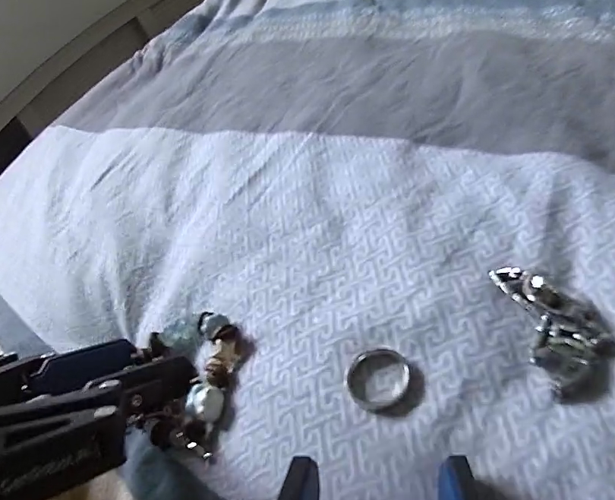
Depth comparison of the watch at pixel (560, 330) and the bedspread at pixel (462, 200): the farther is the bedspread.
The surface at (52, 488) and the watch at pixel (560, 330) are 16.2 centimetres apart.
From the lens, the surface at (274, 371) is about 16.1 centimetres away.
